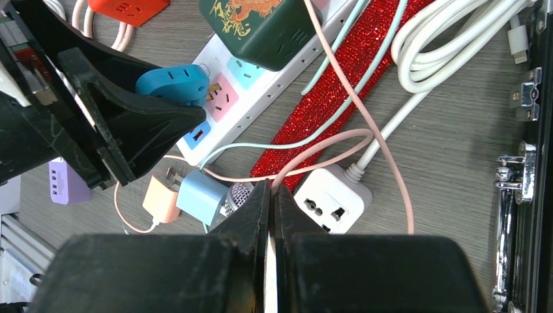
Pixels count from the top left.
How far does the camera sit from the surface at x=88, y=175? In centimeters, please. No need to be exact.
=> Depth: 18 centimeters.
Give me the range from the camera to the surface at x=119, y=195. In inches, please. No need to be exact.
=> Roughly 15 inches.
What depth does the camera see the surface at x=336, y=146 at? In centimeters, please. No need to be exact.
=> Roughly 24 centimeters.
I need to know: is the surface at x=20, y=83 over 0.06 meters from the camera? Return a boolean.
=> true
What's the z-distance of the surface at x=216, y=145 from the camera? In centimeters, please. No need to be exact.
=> It's about 27 centimeters away.
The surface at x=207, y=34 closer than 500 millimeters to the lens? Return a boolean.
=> true
